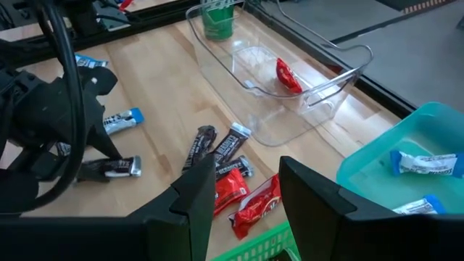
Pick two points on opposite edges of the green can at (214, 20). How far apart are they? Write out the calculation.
Real size ≈ 6.2 cm
Edge pixels: (202, 20), (233, 20)
Apparent size = 233 − 202 = 31 px
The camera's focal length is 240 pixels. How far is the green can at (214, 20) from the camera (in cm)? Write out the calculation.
Depth = focal length × real size / apparent size = 240 × 6.2 / 31 = 48.0 cm
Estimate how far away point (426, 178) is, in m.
0.297
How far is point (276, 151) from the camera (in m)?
0.329
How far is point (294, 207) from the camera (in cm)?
8.7
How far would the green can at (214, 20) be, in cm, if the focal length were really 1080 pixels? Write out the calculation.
Depth = focal length × real size / apparent size = 1080 × 6.2 / 31 = 216.0 cm
